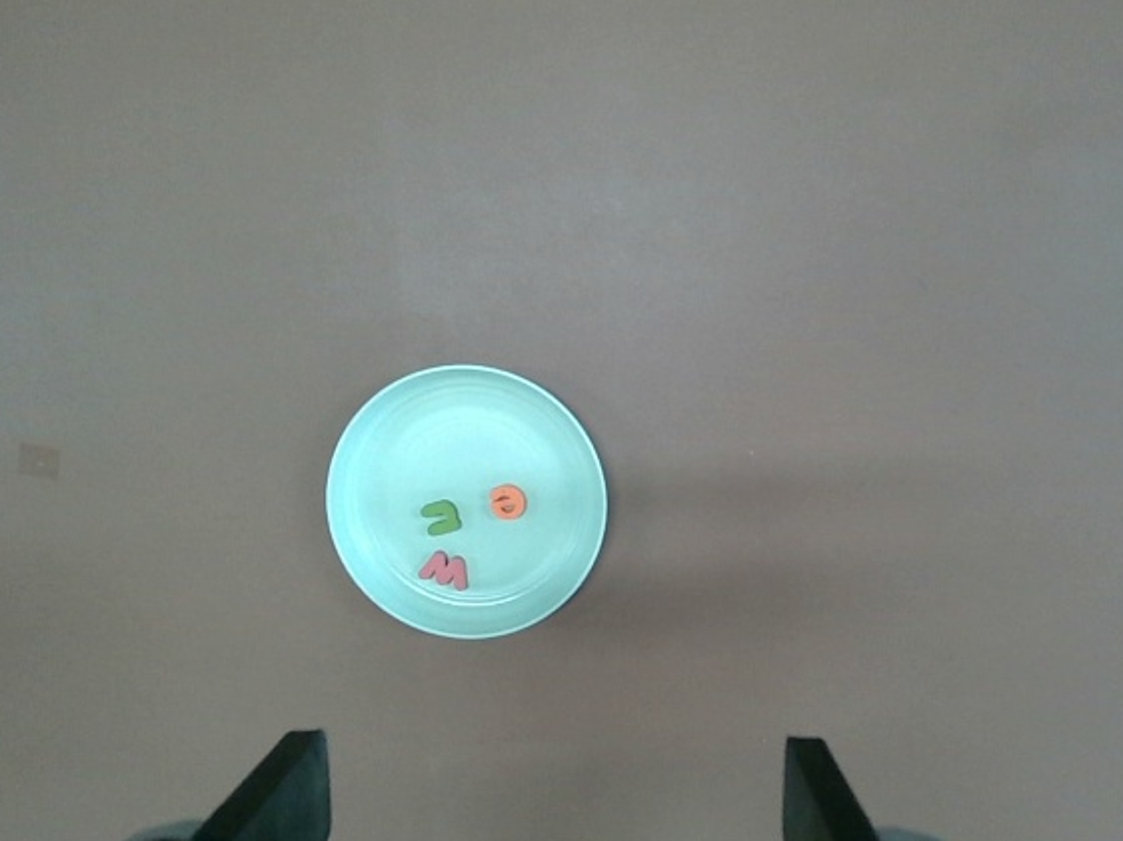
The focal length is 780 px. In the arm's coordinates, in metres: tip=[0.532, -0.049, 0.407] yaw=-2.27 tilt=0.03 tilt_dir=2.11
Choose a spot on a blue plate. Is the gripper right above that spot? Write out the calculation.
Blue plate: at (464, 488)
Where the gripper would land: (598, 479)
Offset right in the picture ≈ -0.099 m
Offset up in the picture ≈ -0.009 m
Picture right, in the arm's axes = (cos(yaw), sin(yaw)) = (cos(-2.27), sin(-2.27)) = (-0.644, -0.765)
Picture up, in the arm's axes = (-sin(yaw), cos(yaw)) = (0.765, -0.644)
Move = offset right * picture right + offset up * picture up = -0.099 * (-0.644, -0.765) + (-0.009) * (0.765, -0.644) = (0.057, 0.082) m
Goal = tip + move = (0.532, -0.049) + (0.057, 0.082) = (0.589, 0.033) m
Distance to move = sqrt(0.057^2 + 0.082^2) = 0.100 m
Lined up (within 0.02 m)? 0.100 >= 0.02, so no
